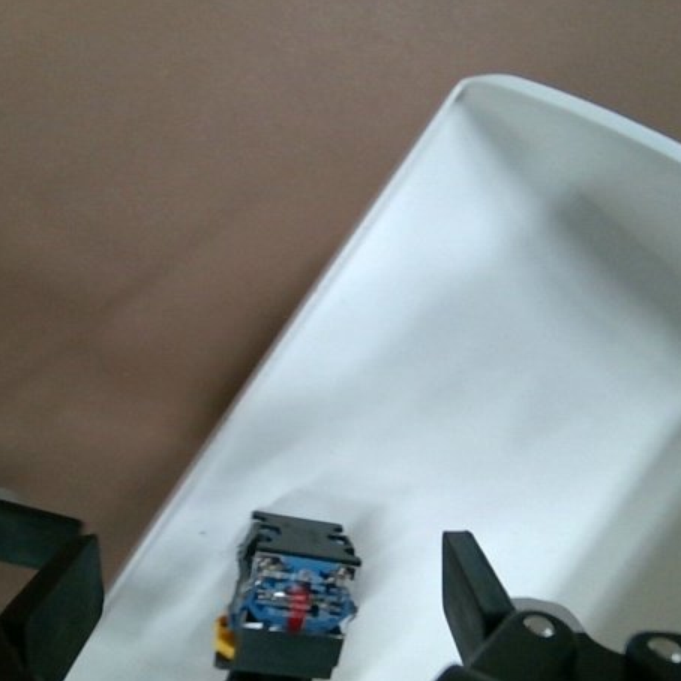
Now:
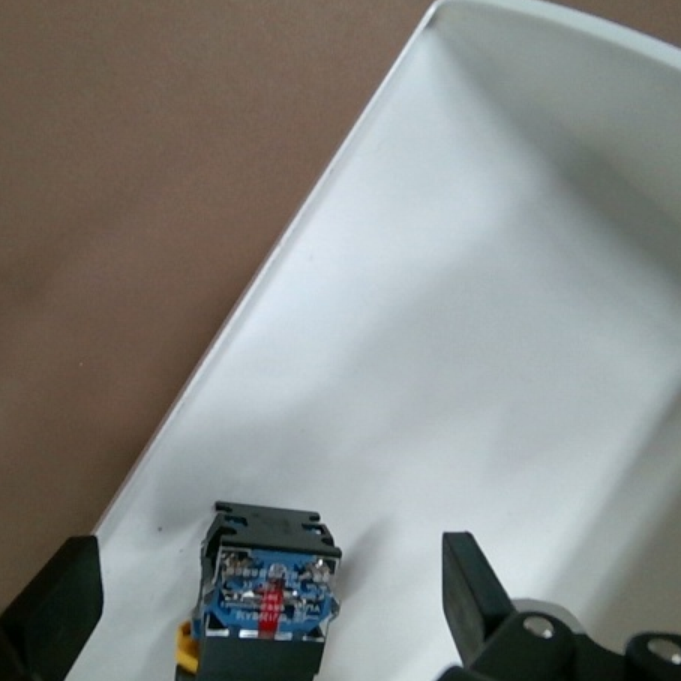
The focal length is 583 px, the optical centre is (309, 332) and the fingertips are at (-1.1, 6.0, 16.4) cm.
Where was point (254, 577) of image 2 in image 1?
[285, 579]
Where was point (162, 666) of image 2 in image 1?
[203, 652]
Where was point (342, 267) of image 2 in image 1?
[372, 309]
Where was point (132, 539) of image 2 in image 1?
[177, 540]
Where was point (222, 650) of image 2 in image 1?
[255, 641]
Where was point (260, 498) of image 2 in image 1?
[291, 510]
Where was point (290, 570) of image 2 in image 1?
[316, 575]
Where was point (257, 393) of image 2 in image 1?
[292, 417]
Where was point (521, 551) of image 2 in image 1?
[534, 553]
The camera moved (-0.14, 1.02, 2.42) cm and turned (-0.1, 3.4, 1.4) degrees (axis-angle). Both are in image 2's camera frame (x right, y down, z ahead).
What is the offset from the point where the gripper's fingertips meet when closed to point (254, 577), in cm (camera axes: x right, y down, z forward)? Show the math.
In image 1: (285, 579)
Lens distortion: small
Corrected for the turn = (285, 579) rotated by (0.1, -3.4, -1.4) degrees = (256, 580)
Parallax in y = 580 - 577 = 3 px, too small to triangulate
Depth: about 15.4 cm
Right of the camera = (x - centre x) * depth / focal length = (254 - 309) * 15.4 / 583 = -1.5 cm
Down from the camera = (y - centre y) * depth / focal length = (577 - 332) * 15.4 / 583 = 6.5 cm
From the fingertips = (right, down, depth) - fingertips = (-1.5, 6.5, 15.4) - (-1.1, 6.0, 16.4) = (-0.4, 0.5, -1.0) cm
Between the fingers? yes
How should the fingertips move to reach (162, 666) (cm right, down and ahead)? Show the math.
In image 1: (203, 652)
Lens distortion: small
Corrected for the turn = (203, 652) rotated by (0.1, -3.4, -1.4) degrees = (175, 658)
Parallax in x = 175 - 162 = 13 px
Pixels from centre = 175 - 309 = -134 px
Depth = (focal length * move right - pixels from centre * move ahead) / parallax = (583 * (-0.14) - (-134) * 2.42) / 13 = (-81.62 - (-324.28)) / 13 = 242.66 / 13 = 18.7 cm
Right of the camera = (x - centre x) * depth / focal length = (162 - 309) * 18.7 / 583 = -4.7 cm
Down from the camera = (y - centre y) * depth / focal length = (666 - 332) * 18.7 / 583 = 10.7 cm
From the fingertips = (right, down, depth) - fingertips = (-4.7, 10.7, 18.7) - (-1.1, 6.0, 16.4) = (-3.6, 4.7, 2.3) cm
Between the fingers? no
